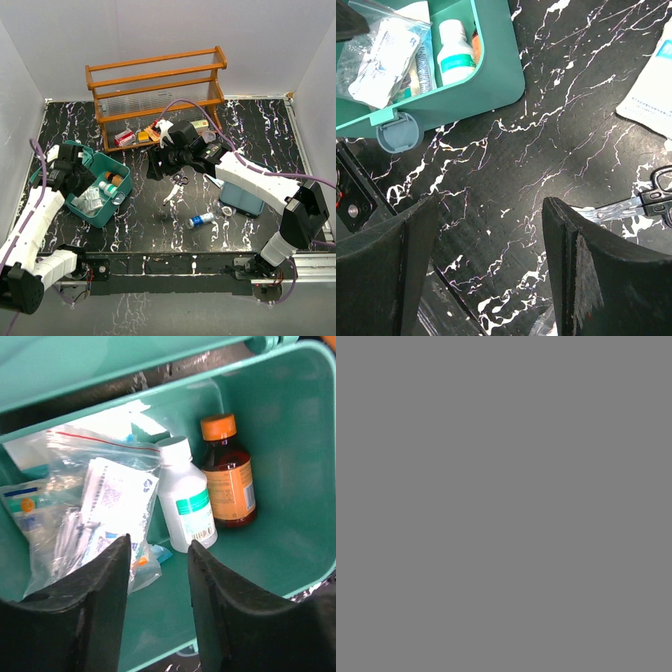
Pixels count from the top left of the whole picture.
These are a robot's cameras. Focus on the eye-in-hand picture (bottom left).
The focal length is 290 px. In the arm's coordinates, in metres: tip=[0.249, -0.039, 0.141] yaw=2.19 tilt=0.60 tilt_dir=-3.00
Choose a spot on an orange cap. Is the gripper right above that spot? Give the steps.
Orange cap: pixel (218, 427)
Spot straight below the gripper: (129, 500)
Error right in the picture ≈ 0.079 m
Error up in the picture ≈ 0.051 m
Picture right, in the arm's axes = (cos(yaw), sin(yaw)) = (cos(2.19), sin(2.19)) = (-0.580, 0.814)
Picture up, in the arm's axes = (-sin(yaw), cos(yaw)) = (-0.814, -0.580)
Move = error right × picture right + error up × picture up = 0.079 × (-0.580, 0.814) + 0.051 × (-0.814, -0.580) = (-0.087, 0.035) m
Target = tip + move = (0.249, -0.039) + (-0.087, 0.035) = (0.162, -0.004) m
Distance to move = √((-0.087)² + 0.035²) = 0.094 m
Lined up (within 0.02 m)? 0.094 ≥ 0.02, so no
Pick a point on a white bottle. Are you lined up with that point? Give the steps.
White bottle: pixel (184, 498)
Spot straight below the gripper: (129, 500)
Error right in the picture ≈ 0.046 m
Error up in the picture ≈ -0.004 m
Picture right, in the arm's axes = (cos(yaw), sin(yaw)) = (cos(2.19), sin(2.19)) = (-0.580, 0.814)
Picture up, in the arm's axes = (-sin(yaw), cos(yaw)) = (-0.814, -0.580)
Move = error right × picture right + error up × picture up = 0.046 × (-0.580, 0.814) + (-0.004) × (-0.814, -0.580) = (-0.023, 0.040) m
Target = tip + move = (0.249, -0.039) + (-0.023, 0.040) = (0.226, 0.001) m
Distance to move = √((-0.023)² + 0.040²) = 0.046 m
Lined up (within 0.02 m)? 0.046 ≥ 0.02, so no
